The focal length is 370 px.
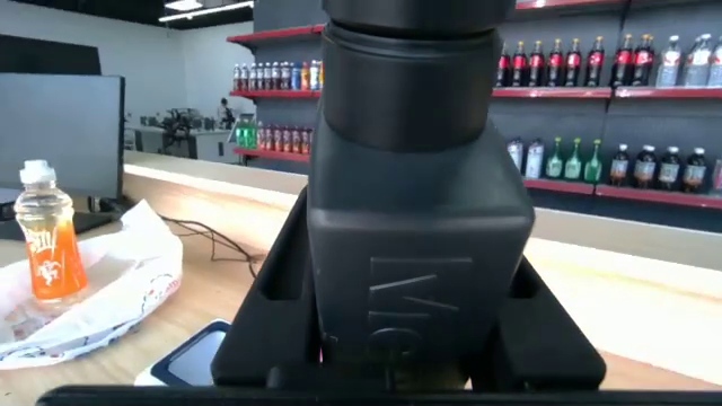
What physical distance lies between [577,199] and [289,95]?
1.602 meters

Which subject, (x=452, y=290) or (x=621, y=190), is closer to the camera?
(x=452, y=290)

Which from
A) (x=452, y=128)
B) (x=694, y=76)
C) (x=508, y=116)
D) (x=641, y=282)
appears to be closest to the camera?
(x=452, y=128)

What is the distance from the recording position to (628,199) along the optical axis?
5.129 feet

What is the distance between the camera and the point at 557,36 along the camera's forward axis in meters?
1.631

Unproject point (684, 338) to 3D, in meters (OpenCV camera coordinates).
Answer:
(0.349, 0.145, 0.398)

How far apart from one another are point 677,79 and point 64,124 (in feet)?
6.386

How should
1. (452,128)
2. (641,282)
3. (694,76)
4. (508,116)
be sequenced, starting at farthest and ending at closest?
(508,116), (694,76), (641,282), (452,128)

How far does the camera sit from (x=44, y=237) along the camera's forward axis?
20.16 inches

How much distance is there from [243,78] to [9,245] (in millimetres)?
1660

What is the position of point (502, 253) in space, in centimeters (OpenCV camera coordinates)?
(2.3, 0.8, 6.1)

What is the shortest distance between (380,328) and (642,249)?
1.288ft

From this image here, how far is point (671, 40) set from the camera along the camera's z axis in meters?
1.394

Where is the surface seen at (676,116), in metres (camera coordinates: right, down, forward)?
(1.276, -0.360, 1.485)

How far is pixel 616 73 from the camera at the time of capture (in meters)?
1.487

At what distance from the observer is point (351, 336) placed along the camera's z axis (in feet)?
0.244

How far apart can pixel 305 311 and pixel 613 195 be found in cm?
178.1

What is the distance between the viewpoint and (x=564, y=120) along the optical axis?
1707 mm

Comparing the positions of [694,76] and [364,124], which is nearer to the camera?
[364,124]

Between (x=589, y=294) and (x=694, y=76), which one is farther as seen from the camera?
(x=694, y=76)

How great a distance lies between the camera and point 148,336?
0.476 metres

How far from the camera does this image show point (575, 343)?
71mm

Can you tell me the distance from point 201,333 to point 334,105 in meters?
0.375
